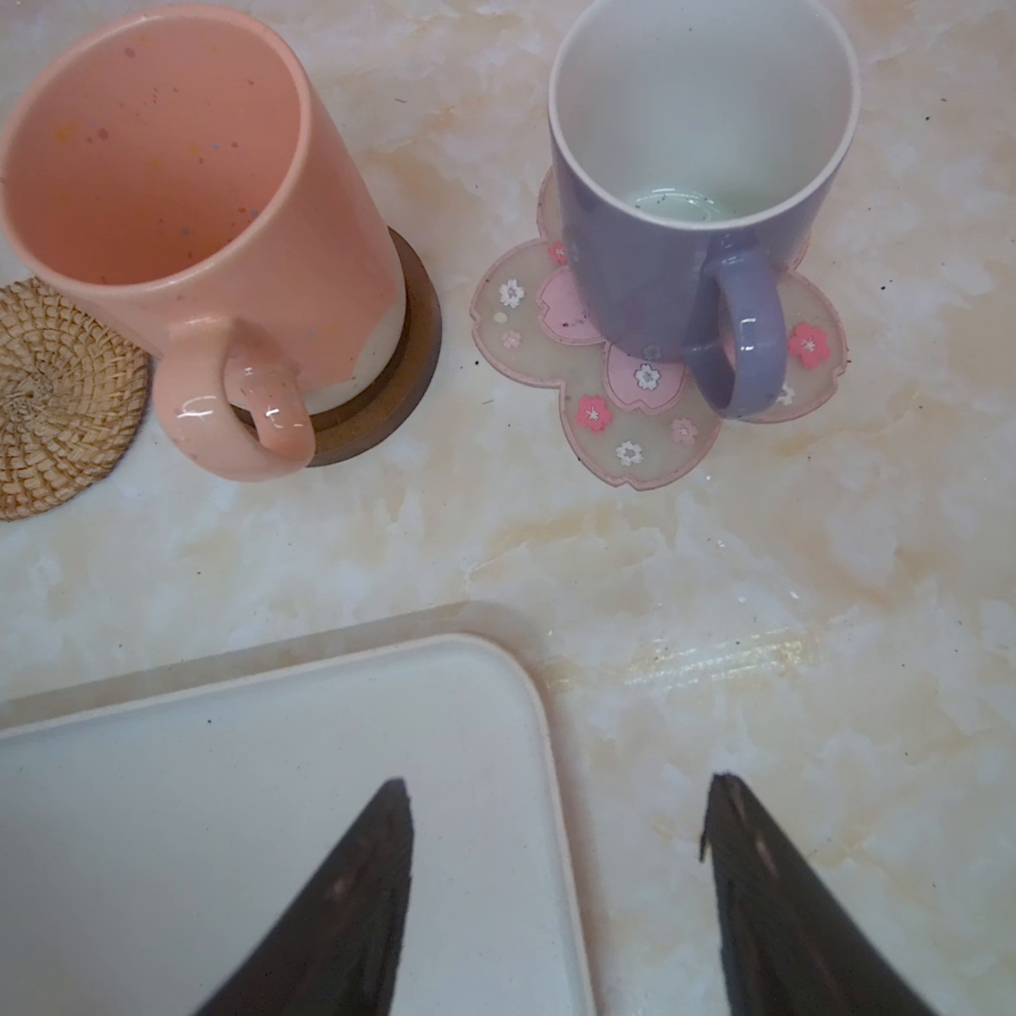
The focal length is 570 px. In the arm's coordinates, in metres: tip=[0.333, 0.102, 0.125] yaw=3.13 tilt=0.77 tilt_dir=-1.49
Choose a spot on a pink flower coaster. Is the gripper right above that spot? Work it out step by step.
Pink flower coaster: at (643, 413)
Going straight down, the gripper lands at: (581, 748)
Error right in the image ≈ 0.026 m
Error up in the image ≈ 0.119 m
Image right, in the arm's axes = (cos(yaw), sin(yaw)) = (cos(3.13), sin(3.13)) = (-1.000, 0.012)
Image up, in the arm's axes = (-sin(yaw), cos(yaw)) = (-0.012, -1.000)
Move = error right * image right + error up * image up = 0.026 * (-1.000, 0.012) + 0.119 * (-0.012, -1.000) = (-0.027, -0.119) m
Target = tip + move = (0.333, 0.102) + (-0.027, -0.119) = (0.306, -0.017) m
Distance to move = sqrt((-0.027)^2 + (-0.119)^2) = 0.122 m
Lined up (within 0.02 m)? 0.122 >= 0.02, so no
